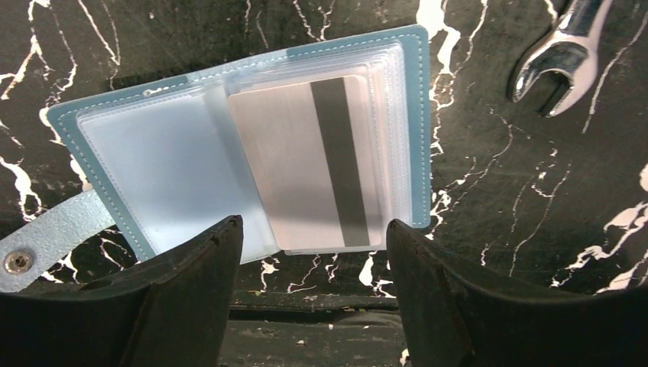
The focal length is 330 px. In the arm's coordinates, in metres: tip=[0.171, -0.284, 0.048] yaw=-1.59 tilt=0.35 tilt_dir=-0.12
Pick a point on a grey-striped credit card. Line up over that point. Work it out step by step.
Grey-striped credit card: at (302, 121)
Going straight down, the gripper lands at: (312, 213)
Gap right in the picture ≈ -0.004 m
Gap up in the picture ≈ 0.046 m
Picture right, in the arm's axes = (cos(yaw), sin(yaw)) = (cos(-1.59), sin(-1.59)) = (-0.019, -1.000)
Picture up, in the arm's axes = (-sin(yaw), cos(yaw)) = (1.000, -0.019)
Move = gap right × picture right + gap up × picture up = -0.004 × (-0.019, -1.000) + 0.046 × (1.000, -0.019) = (0.046, 0.003) m
Goal = tip + move = (0.171, -0.284) + (0.046, 0.003) = (0.217, -0.281) m
Length of the move = √(0.046² + 0.003²) = 0.046 m
Lined up before moving (within 0.02 m)? 0.046 ≥ 0.02, so no
